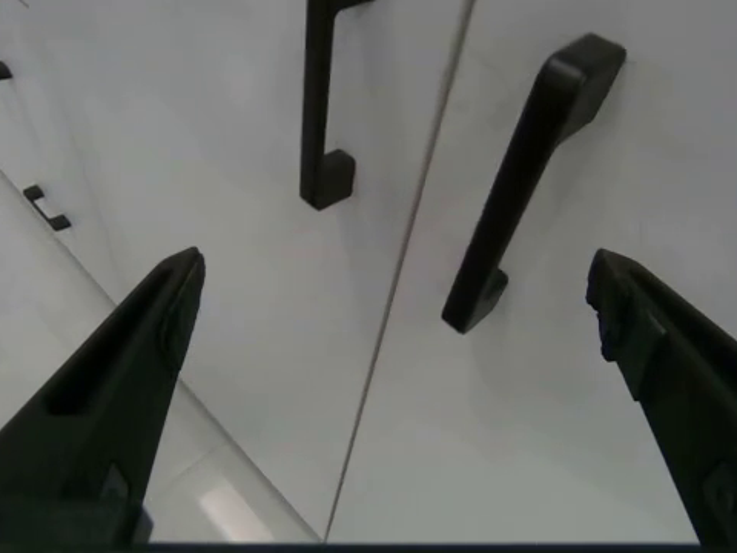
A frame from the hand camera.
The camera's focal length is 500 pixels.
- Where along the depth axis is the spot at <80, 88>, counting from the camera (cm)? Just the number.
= 39.3
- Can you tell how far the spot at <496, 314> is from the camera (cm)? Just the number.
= 18.6
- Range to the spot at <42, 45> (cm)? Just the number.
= 41.0
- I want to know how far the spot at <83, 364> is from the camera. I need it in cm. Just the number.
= 8.3
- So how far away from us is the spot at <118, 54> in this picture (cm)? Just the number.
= 31.1
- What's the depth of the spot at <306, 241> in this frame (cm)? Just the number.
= 25.7
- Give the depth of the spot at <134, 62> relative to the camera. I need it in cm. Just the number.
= 30.0
